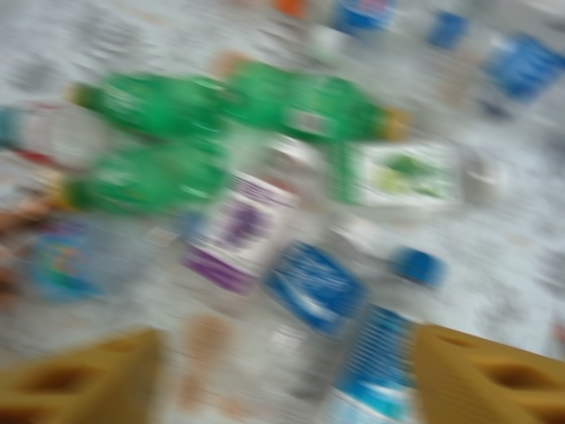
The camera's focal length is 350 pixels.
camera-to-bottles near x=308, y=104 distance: 30.2 cm.
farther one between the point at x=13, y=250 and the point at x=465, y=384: The point at x=13, y=250.
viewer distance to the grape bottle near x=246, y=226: 29.2 cm.
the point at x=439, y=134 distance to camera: 33.7 cm.
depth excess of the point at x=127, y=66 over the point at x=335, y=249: 14.3 cm.
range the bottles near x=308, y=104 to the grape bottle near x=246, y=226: 11.7 cm.
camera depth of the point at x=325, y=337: 28.0 cm.
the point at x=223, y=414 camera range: 28.7 cm.
